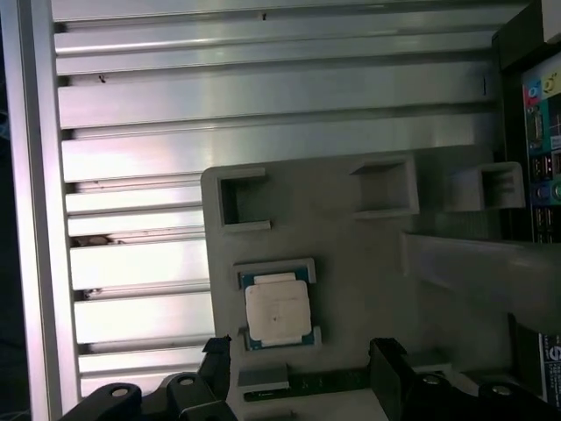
Depth reading at the spot at (465,319)? Use millimetres.
Answer:
255 millimeters.
How far is the spot at (170,30) from the spot at (324,324)? Use millimetres.
Answer:
245 millimeters.
What's the straight distance from the spot at (372,50) over to the spot at (540,210)? Use millimetres.
Answer:
165 millimeters.
Ranking the spot at (170,30) and the spot at (15,356) by distance from the camera, which comes out farther?
Answer:
The spot at (15,356).
Compute the depth of the spot at (540,210) in camera coordinates. Use millimetres.
Answer:
237 millimeters.
How far into the scene is the spot at (324,324), counting from the camera? Use millimetres.
Answer:
252 millimeters.
Work out how far the spot at (46,286) is from the camera's viewpoint. Use millimetres.
Answer:
254 millimeters.
